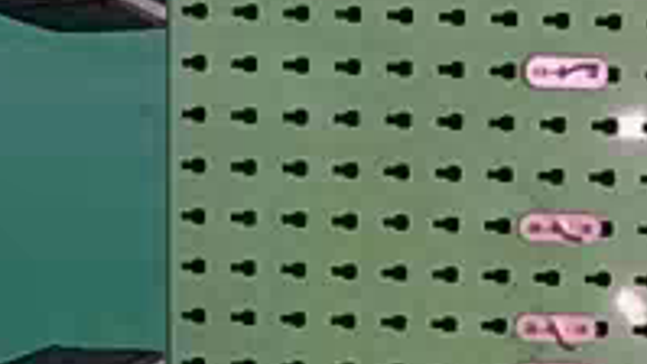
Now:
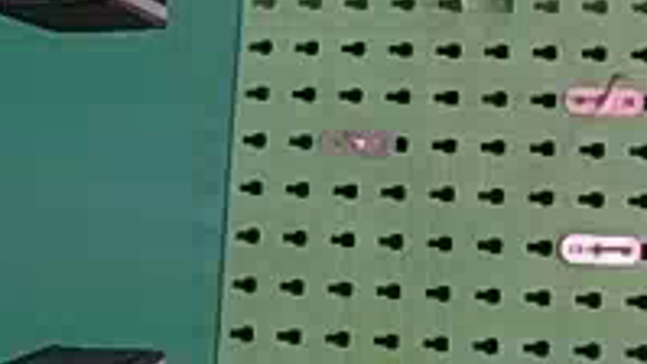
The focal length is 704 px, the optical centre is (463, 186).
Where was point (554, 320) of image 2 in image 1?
[518, 145]
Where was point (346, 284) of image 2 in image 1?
[301, 111]
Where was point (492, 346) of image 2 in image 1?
[455, 173]
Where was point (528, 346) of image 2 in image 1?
[491, 172]
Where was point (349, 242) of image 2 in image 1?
[303, 67]
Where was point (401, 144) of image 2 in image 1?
out of view
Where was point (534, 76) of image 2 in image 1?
out of view
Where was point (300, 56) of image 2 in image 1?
out of view
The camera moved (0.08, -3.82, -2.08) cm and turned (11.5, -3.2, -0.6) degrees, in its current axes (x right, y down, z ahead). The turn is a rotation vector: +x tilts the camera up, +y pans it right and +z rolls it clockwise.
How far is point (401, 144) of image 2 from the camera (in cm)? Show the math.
Same point in image 1: out of view, so can't triangulate
Depth by eye ≈ 85.8 cm
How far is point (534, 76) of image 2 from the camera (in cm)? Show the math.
Same point in image 1: out of view, so can't triangulate
Depth by eye ≈ 82.5 cm
